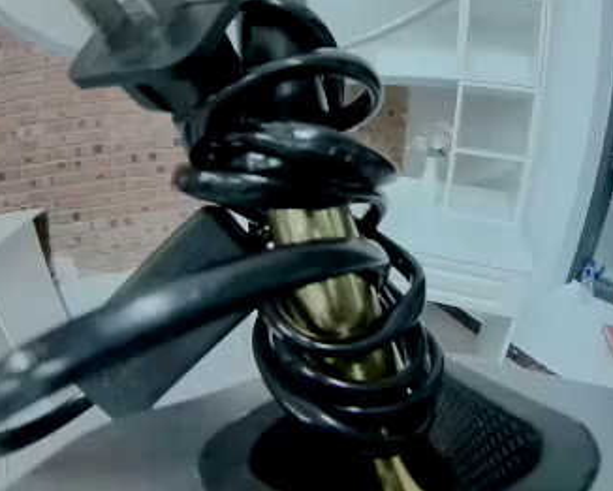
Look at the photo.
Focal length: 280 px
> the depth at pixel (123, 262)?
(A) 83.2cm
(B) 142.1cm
B
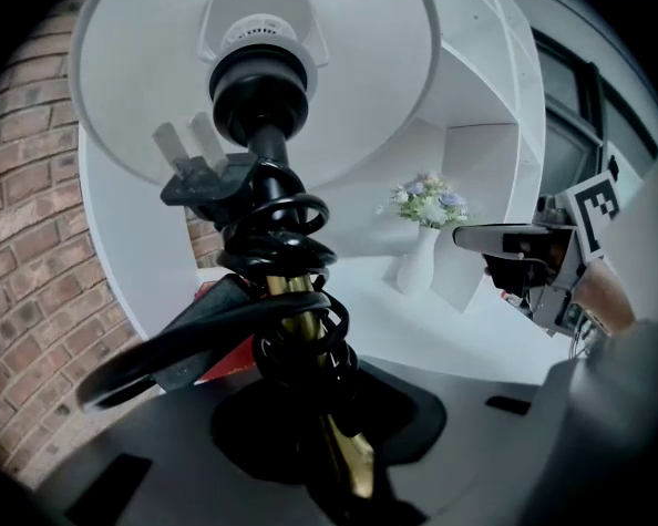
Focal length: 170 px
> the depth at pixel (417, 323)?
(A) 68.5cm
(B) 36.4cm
B
